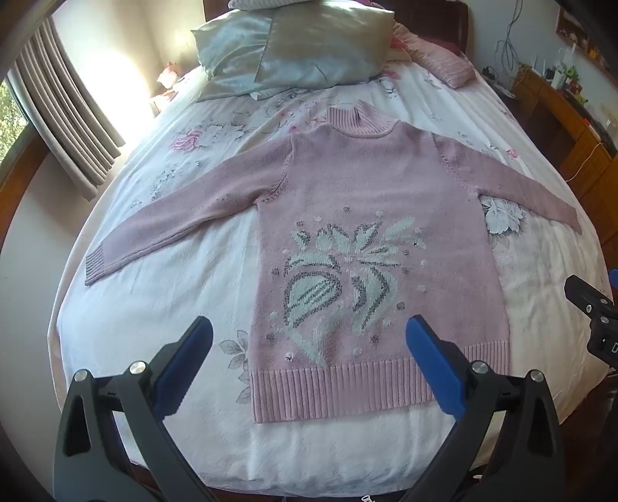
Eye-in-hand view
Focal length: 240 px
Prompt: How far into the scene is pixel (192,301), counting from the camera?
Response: Approximately 35.3 cm.

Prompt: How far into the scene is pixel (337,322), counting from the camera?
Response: Approximately 32.9 cm.

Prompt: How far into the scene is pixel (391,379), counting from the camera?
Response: Approximately 28.9 cm.

